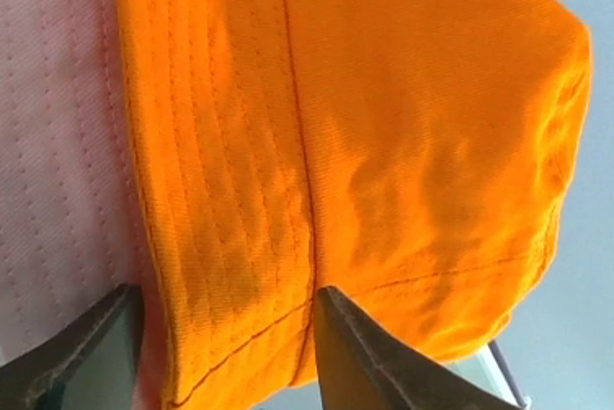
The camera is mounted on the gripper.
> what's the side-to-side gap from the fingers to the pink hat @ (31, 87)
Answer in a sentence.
The lateral offset of the pink hat @ (31, 87) from the gripper fingertips is 3.9 cm to the left.
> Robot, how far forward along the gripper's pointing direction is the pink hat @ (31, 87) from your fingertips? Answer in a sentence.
For the fingertips to be even with the pink hat @ (31, 87), the arm must advance 2.3 cm.
